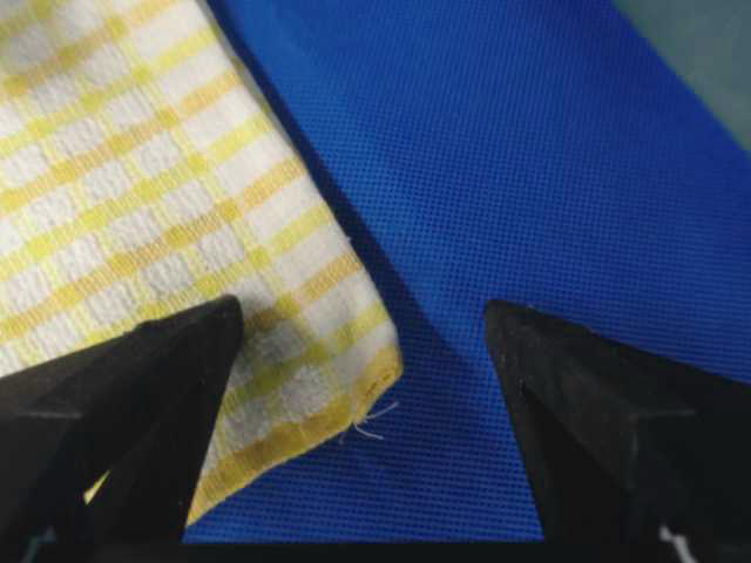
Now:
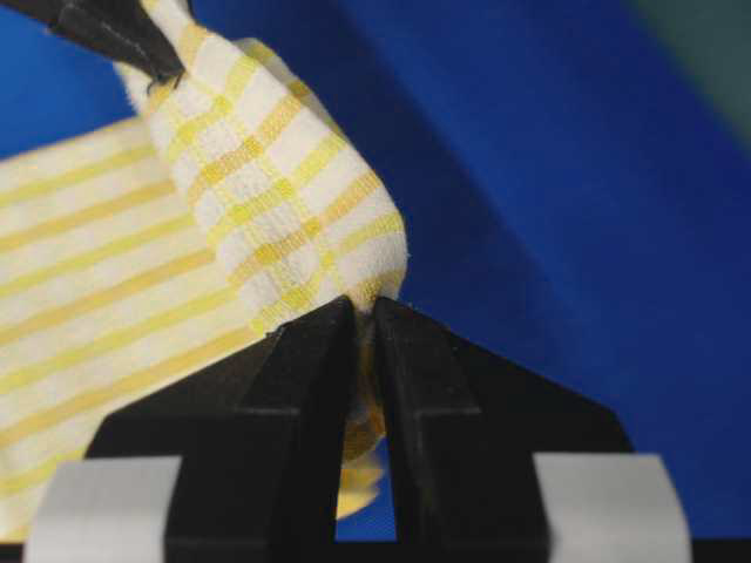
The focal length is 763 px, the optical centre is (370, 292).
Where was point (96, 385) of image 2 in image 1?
out of view
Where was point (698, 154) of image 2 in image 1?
[551, 38]
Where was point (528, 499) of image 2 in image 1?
on the gripper
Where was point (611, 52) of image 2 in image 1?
out of view
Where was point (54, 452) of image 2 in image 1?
out of view
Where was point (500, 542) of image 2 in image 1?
on the gripper
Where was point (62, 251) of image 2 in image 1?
out of view
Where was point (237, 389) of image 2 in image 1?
on the gripper
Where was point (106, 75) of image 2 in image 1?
out of view
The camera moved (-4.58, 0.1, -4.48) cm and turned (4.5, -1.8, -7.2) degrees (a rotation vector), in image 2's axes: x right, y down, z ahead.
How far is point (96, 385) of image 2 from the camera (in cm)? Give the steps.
Same point in image 1: out of view, so can't triangulate
Estimated depth ≈ 20.9 cm
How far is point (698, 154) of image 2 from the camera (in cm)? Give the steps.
Same point in image 1: (551, 38)
Lens distortion: small
Without the rotation = (551, 38) rotated by (-4.5, 1.8, 7.2) degrees = (599, 127)
Disparity in x = 599 − 698 = -99 px
Pixels from centre = 599 − 370 = 229 px
Depth = (focal length × move right − pixels from centre × move ahead) / disparity = (763 × (-4.58) − 229 × (-4.48)) / (-99) = (-3494.54 − (-1025.92)) / (-99) = -2468.62 / (-99) = 24.9 cm
